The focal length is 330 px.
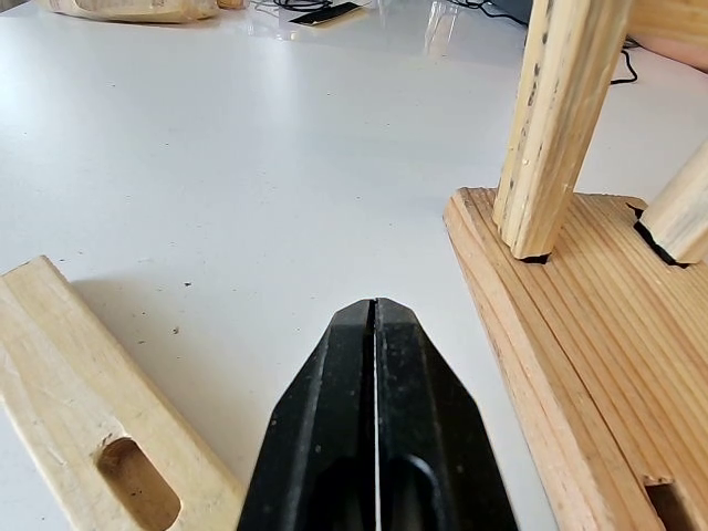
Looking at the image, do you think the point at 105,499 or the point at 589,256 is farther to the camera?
the point at 589,256

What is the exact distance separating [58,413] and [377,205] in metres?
0.188

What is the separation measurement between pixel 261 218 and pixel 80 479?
0.146 m

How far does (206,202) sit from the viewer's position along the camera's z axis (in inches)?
8.09

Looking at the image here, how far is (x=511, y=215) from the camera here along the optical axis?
0.166m

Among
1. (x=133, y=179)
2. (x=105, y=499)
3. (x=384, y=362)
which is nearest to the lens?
(x=384, y=362)

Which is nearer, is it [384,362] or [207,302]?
[384,362]

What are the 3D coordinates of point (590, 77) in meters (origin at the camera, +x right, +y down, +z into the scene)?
(0.077, -0.072, 0.115)

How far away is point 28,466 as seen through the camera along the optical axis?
4.20 inches

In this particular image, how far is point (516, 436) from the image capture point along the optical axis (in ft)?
0.442

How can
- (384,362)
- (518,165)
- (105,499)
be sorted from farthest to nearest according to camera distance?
(518,165) > (105,499) > (384,362)

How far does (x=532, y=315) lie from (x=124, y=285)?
0.188m

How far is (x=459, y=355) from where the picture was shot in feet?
0.517

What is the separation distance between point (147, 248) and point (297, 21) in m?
0.507

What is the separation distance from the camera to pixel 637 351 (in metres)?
0.143

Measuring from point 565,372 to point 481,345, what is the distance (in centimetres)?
3.9

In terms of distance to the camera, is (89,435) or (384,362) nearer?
(384,362)

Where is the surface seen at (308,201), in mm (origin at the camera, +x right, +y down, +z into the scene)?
(-38, -56, 220)

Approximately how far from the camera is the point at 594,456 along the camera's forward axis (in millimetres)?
111

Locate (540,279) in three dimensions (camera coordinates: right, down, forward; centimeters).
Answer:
(8.6, -0.4, 16.6)

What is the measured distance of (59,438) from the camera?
0.099 meters

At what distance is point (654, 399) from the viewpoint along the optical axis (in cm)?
12.8

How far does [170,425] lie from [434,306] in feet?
0.406
